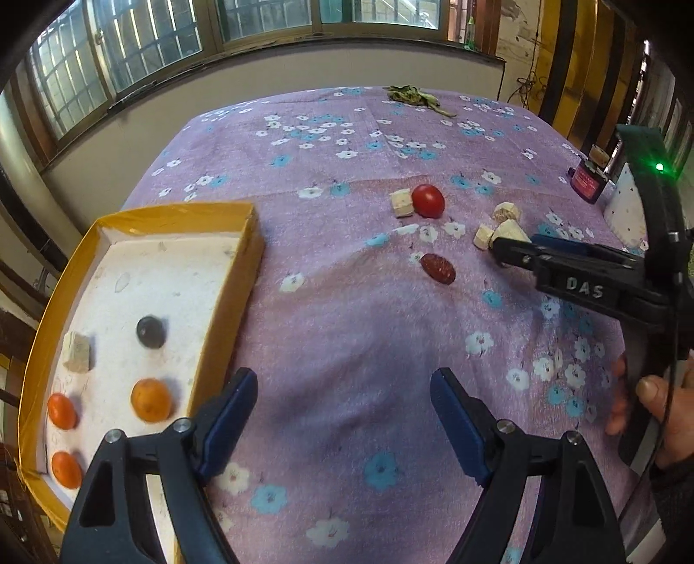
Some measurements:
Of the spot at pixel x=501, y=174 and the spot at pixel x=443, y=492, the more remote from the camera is the spot at pixel x=501, y=174.
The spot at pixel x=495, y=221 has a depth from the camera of 221 millimetres.
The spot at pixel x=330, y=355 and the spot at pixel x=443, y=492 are 117 millimetres apart.
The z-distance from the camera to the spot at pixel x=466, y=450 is 72 millimetres.
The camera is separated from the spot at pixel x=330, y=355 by 171 millimetres.
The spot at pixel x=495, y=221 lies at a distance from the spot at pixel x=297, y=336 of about 211 millimetres.
